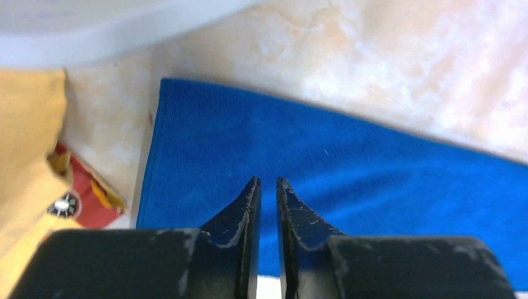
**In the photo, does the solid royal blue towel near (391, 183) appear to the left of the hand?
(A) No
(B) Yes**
A

